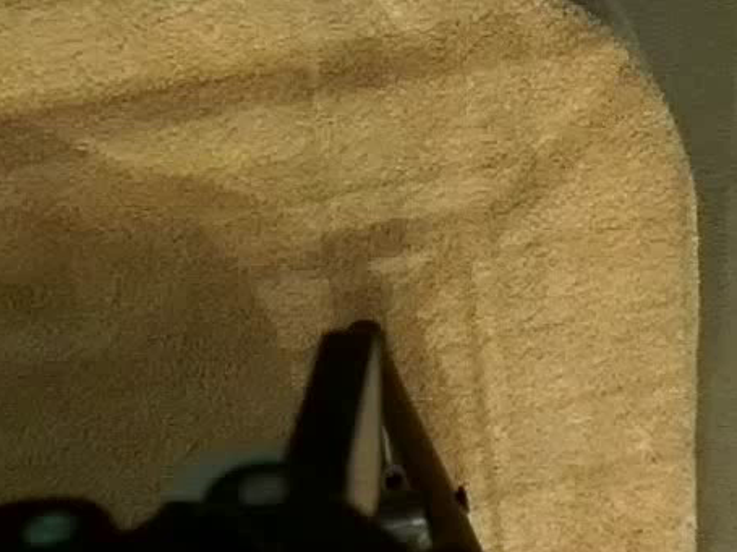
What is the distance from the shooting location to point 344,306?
1.716 feet

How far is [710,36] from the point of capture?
4.109 feet

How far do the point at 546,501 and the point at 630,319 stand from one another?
99mm

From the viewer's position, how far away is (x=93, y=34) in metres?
0.459

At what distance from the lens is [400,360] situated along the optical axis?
0.538 meters

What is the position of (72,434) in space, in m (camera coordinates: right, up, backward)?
(-0.125, -0.068, -0.522)

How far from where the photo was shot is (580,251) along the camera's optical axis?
20.39 inches

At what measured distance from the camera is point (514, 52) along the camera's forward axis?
19.13 inches

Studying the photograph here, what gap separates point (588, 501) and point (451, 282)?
13.2 centimetres

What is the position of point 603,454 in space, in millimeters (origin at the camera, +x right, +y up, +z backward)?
(111, -84, -555)

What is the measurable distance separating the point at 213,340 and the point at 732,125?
927 millimetres

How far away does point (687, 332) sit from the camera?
534 millimetres

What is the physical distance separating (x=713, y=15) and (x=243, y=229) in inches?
35.20

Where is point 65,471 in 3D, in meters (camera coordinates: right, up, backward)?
(-0.130, -0.085, -0.529)

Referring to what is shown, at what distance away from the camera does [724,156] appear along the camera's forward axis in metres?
1.302

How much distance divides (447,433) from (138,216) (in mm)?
173

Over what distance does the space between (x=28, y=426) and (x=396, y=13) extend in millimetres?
232

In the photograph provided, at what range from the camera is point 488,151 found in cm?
50.2
